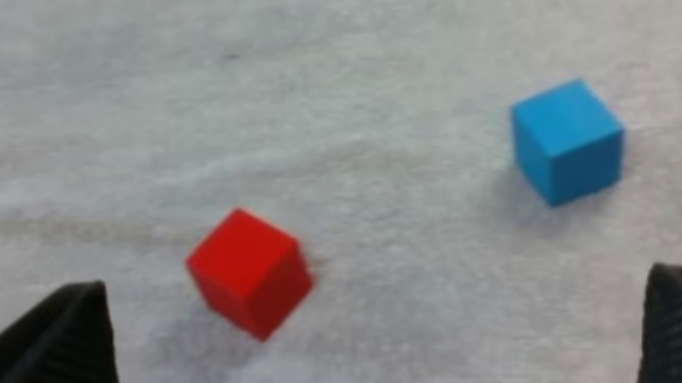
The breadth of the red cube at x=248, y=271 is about 51 mm.
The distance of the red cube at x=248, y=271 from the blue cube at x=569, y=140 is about 154 mm.
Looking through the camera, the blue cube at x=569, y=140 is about 398 mm away.
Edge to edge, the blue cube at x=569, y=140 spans 55 mm.
